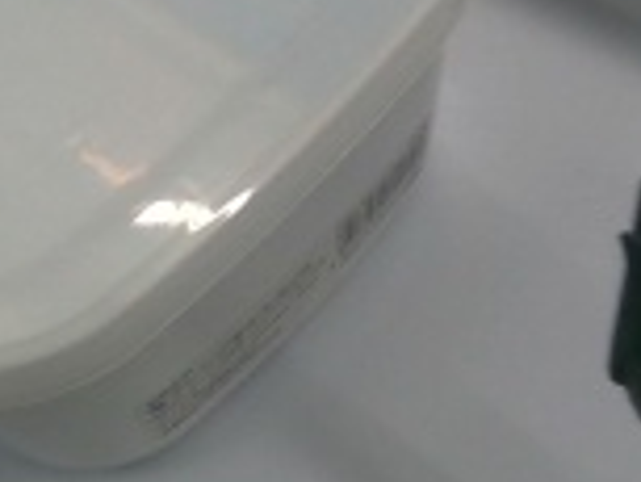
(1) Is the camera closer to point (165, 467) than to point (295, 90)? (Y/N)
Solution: N
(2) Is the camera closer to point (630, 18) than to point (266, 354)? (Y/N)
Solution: N
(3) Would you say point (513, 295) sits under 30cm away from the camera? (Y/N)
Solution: Y
